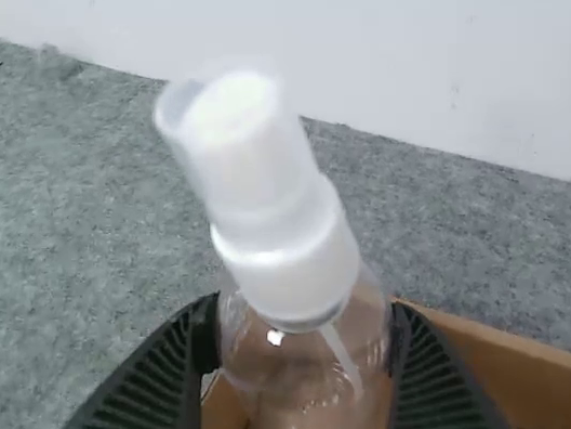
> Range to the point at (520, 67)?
About 224 millimeters from the camera.
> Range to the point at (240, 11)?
About 270 millimeters from the camera.
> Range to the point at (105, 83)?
About 333 millimeters from the camera.
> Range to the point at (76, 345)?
About 210 millimeters from the camera.
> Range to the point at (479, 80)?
About 237 millimeters from the camera.
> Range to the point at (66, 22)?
About 335 millimeters from the camera.
